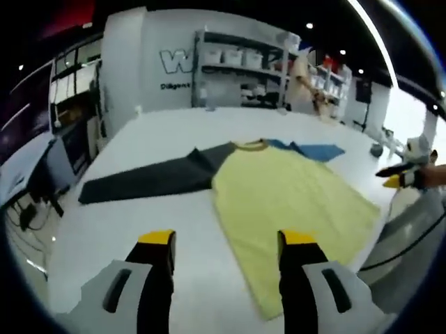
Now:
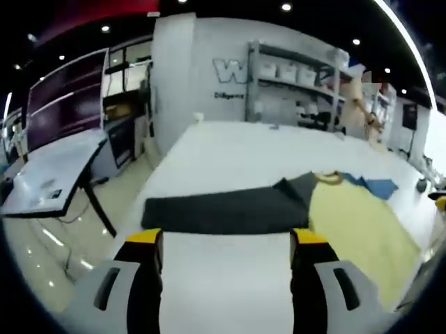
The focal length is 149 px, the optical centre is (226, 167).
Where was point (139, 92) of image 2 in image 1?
[89, 93]
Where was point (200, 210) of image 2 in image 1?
[121, 183]
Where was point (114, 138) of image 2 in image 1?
[69, 145]
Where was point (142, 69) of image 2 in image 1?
[92, 69]
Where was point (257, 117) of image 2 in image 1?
[201, 103]
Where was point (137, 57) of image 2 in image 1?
[88, 56]
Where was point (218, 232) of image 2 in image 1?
[131, 196]
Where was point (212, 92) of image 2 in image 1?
[158, 84]
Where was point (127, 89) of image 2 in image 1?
[77, 92]
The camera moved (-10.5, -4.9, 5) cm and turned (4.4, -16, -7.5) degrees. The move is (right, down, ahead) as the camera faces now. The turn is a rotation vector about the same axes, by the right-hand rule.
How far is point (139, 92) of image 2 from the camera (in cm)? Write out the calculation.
Same point in image 1: (89, 93)
Lens distortion: too large to triangulate
Depth by eye ≈ 187.8 cm
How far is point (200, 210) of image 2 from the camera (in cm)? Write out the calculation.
Same point in image 1: (121, 183)
Lens distortion: too large to triangulate
Depth by eye ≈ 27.0 cm
